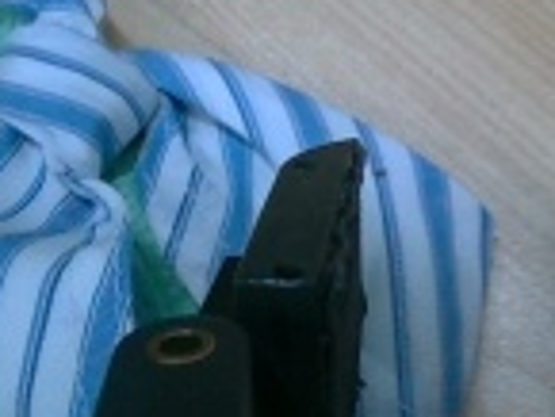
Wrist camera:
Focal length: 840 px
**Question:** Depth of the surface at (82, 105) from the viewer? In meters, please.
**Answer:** Around 0.120 meters.

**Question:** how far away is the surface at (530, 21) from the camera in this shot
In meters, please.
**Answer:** Around 0.134 meters.

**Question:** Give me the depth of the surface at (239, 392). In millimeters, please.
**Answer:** Around 65 millimeters.

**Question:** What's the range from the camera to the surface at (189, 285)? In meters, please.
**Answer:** Around 0.114 meters.

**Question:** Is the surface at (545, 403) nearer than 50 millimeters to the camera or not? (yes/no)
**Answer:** No.

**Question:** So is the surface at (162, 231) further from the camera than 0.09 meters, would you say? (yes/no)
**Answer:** Yes.

